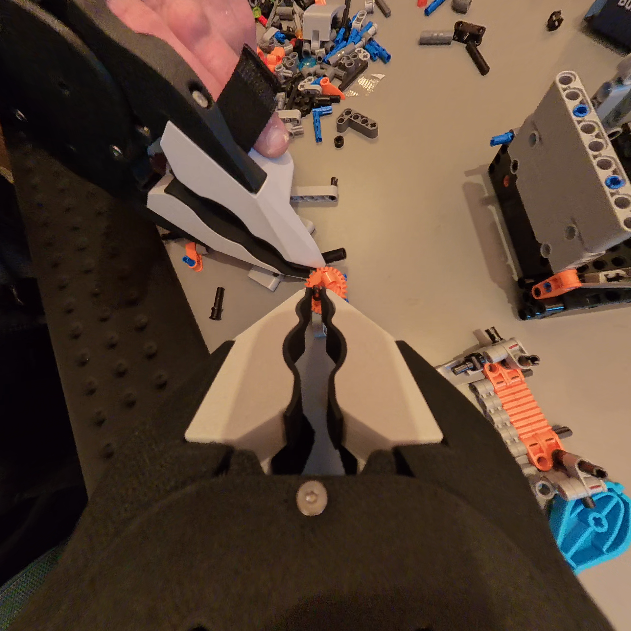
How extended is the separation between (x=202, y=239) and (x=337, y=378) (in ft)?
0.423

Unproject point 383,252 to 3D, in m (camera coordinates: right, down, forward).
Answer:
(0.046, -0.043, 0.179)

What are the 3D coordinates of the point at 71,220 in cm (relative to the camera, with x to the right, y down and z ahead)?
(-19.5, -7.6, 21.1)

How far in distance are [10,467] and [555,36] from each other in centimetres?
48.8

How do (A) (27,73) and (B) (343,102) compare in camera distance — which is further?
(B) (343,102)

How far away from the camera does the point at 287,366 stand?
0.273 feet

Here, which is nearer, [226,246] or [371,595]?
[371,595]

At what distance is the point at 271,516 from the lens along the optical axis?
0.154 ft

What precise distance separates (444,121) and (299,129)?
10.8 cm

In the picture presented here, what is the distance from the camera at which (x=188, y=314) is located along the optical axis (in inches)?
7.52

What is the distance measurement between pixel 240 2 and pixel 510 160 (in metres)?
0.164

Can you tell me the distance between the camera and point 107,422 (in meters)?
0.167

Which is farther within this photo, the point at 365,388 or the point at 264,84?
the point at 264,84

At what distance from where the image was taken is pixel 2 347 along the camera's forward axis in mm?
182

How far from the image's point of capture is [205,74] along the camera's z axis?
0.374ft

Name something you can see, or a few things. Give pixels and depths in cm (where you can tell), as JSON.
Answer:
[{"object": "orange toothed plastic gear", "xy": [327, 280]}, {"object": "grey-and-black block assembly", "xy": [567, 211], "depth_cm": 11.1}]

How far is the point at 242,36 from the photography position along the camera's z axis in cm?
13.1

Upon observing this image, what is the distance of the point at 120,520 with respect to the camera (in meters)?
0.049
